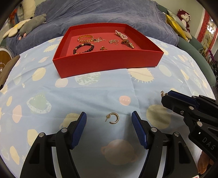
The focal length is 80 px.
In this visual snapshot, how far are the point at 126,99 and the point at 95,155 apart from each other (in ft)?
0.333

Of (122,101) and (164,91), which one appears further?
(164,91)

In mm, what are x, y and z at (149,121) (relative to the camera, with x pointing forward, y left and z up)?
(123, -66, -49)

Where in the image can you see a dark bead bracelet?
(83, 48)

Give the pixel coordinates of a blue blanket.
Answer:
(109, 15)

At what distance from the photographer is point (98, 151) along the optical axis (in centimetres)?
9.5

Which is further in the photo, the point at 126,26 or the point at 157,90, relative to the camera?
the point at 126,26

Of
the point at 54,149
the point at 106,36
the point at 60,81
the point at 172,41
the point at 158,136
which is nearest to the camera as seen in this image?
the point at 158,136

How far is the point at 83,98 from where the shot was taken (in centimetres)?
13.6

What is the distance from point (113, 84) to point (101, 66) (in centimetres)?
4.4

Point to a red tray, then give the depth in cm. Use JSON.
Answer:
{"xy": [106, 64], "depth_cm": 15.8}

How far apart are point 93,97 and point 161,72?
18.9cm

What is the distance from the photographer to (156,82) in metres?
0.172

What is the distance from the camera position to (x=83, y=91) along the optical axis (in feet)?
0.466

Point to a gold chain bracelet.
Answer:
(85, 38)

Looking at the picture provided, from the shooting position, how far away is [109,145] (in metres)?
0.101

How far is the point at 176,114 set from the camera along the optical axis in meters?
0.132

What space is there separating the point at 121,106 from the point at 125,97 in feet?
0.067

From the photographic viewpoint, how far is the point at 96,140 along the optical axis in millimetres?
104

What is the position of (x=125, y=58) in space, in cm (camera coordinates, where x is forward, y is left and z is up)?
(15.6, -3.1, 6.5)

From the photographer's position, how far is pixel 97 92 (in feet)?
0.472

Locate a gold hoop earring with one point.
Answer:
(113, 118)
